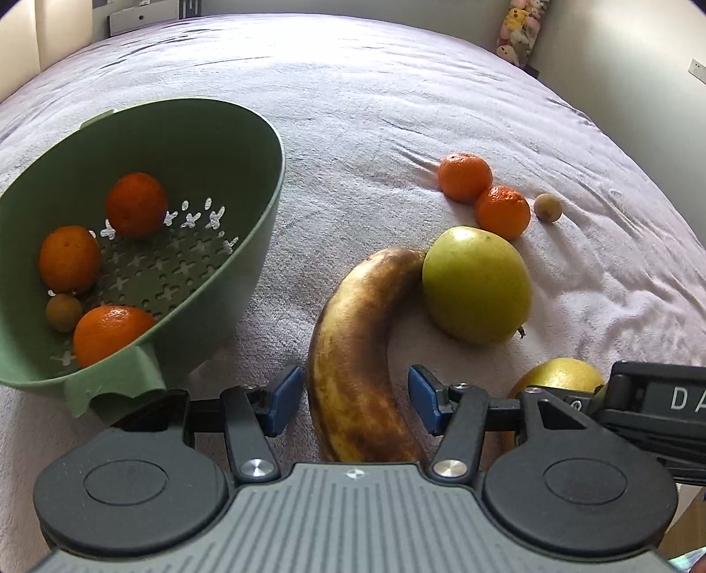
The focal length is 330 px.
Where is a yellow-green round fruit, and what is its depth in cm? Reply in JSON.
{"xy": [476, 285], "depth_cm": 16.4}
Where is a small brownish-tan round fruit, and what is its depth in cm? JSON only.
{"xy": [547, 207], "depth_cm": 25.7}
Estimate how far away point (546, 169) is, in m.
0.345
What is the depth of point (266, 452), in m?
0.069
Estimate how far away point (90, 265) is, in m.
0.155
